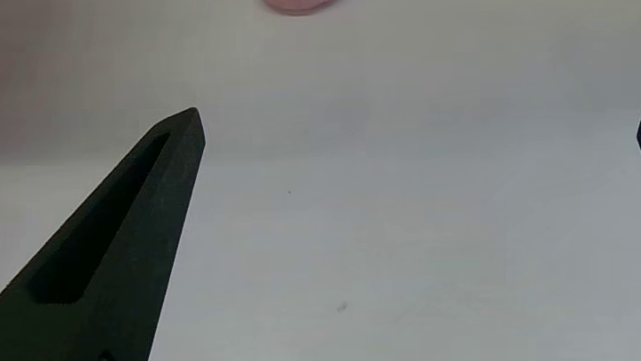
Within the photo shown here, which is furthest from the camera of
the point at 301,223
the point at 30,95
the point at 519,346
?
the point at 30,95

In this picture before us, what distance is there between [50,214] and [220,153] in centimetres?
9.5

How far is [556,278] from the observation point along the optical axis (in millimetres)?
272

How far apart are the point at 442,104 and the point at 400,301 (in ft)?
0.442

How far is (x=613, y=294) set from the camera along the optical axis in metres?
0.264

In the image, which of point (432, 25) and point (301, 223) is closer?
point (301, 223)

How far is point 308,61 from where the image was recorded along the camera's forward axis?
38.3cm

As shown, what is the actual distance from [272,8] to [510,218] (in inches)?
9.29

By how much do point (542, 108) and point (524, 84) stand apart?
0.076ft

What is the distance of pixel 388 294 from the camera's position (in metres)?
0.276

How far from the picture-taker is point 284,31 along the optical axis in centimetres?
40.5

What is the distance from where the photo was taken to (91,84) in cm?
38.4

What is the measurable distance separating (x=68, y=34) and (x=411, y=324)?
323 millimetres

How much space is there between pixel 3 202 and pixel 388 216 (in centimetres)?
21.2

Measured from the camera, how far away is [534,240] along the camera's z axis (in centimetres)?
28.6

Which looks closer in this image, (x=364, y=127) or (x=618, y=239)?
(x=618, y=239)

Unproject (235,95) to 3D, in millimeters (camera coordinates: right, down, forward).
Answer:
(-53, -54, 367)

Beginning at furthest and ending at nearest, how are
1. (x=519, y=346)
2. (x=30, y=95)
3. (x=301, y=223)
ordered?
(x=30, y=95)
(x=301, y=223)
(x=519, y=346)

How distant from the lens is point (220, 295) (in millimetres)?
284

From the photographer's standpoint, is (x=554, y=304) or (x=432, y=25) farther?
(x=432, y=25)

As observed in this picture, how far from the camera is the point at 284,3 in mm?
412

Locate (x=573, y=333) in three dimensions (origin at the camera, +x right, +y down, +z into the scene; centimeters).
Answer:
(11.5, 7.0, 25.5)

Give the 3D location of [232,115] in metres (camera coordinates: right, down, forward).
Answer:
(-0.053, -0.040, 0.356)
